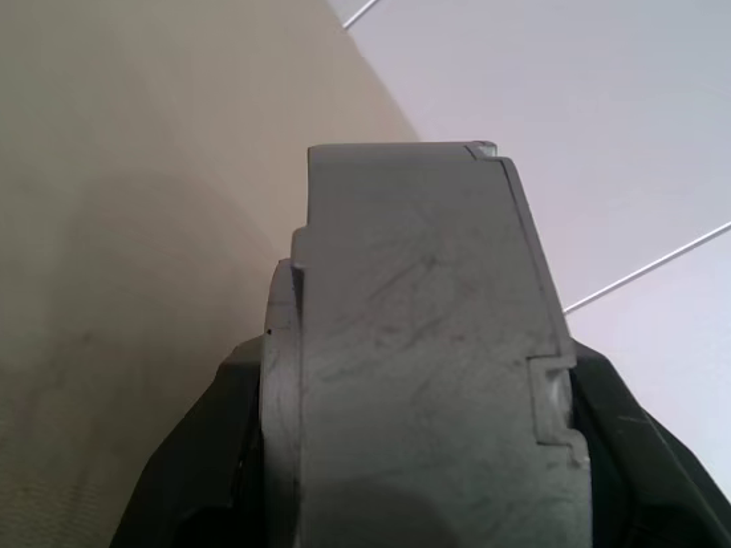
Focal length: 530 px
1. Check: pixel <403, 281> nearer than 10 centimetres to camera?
Yep
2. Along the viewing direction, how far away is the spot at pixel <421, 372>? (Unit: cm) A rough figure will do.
It's 6 centimetres away.
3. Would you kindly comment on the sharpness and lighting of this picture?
The picture is rather soft and dimly lit, with the upper right noticeably brighter than the left.
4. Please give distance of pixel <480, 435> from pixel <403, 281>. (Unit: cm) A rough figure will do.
About 2 centimetres.
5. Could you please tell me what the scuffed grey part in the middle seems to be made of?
Hard plastic or painted metal
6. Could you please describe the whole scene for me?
A scuffed grey piece of equipment fills the lower middle of the view, with black parts on either side of it. Behind it, a plain beige surface lies on the left, and a pale surface crossed by thin lines is on the right.
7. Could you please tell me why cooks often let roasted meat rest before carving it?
Resting helps the meat hold on to its juices, so less liquid runs out when it is cut.
